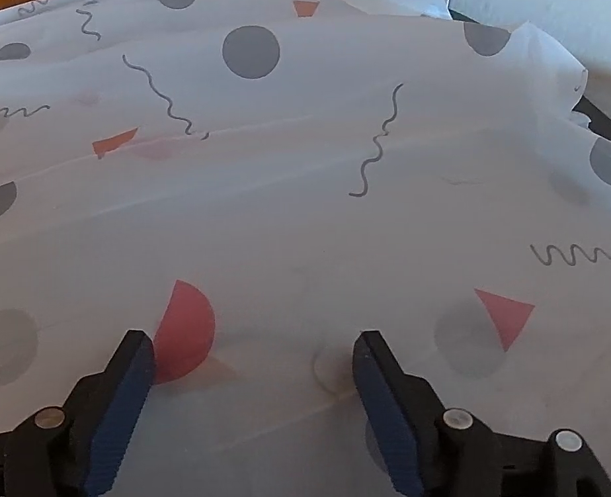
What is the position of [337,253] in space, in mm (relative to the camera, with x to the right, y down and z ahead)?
(12, 2, 152)

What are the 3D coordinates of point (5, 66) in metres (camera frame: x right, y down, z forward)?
(-0.213, -0.131, 0.212)

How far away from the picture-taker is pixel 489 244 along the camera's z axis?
0.165m

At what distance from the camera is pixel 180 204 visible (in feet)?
0.522

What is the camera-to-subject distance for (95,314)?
0.406 feet

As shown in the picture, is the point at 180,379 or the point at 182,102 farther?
the point at 182,102

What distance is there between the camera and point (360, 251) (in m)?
0.154

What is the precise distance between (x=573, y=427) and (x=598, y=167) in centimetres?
15.2

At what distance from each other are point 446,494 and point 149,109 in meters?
0.220

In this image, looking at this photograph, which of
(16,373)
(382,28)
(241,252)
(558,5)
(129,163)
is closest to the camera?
(16,373)

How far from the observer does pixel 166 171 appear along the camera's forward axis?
6.75 inches

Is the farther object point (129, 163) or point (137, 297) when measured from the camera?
point (129, 163)

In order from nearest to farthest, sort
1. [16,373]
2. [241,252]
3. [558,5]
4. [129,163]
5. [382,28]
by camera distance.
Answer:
1. [16,373]
2. [241,252]
3. [129,163]
4. [382,28]
5. [558,5]

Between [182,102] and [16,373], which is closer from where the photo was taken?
[16,373]

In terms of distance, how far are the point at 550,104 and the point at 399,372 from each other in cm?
19.4

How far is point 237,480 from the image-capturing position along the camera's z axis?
96 mm

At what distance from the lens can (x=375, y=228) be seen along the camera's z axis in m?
0.163

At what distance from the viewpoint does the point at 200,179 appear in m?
0.170

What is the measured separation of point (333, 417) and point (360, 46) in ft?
0.587

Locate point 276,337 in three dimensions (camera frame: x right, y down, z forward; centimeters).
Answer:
(-0.9, 2.8, 12.7)

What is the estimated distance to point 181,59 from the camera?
19.9 cm

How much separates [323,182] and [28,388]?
0.462ft

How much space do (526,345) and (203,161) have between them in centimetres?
15.6
